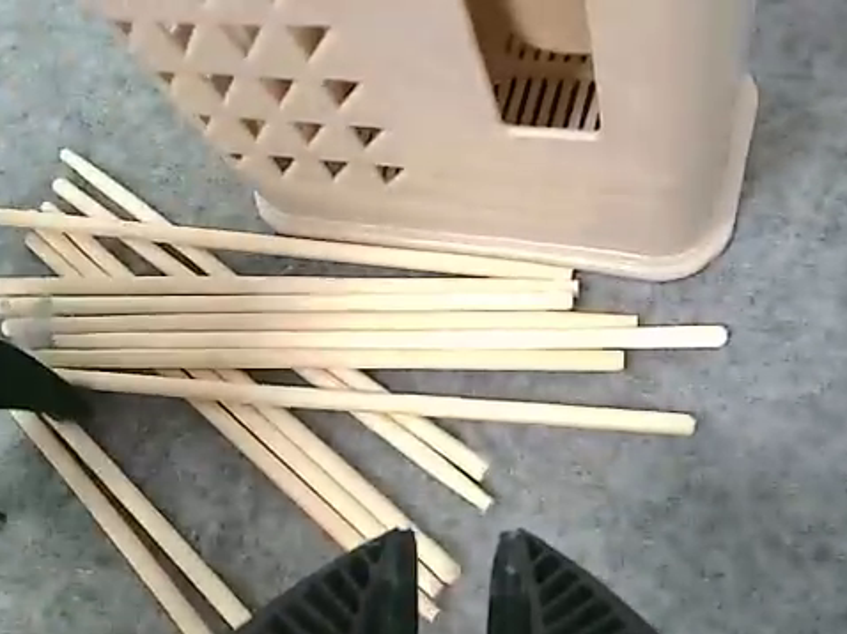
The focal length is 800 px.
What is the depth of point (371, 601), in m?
0.12
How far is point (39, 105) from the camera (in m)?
0.31
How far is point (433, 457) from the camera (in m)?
0.22
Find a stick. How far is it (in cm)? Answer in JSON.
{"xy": [112, 381], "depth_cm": 24.4}
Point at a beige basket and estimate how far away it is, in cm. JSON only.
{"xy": [486, 124], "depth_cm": 17.8}
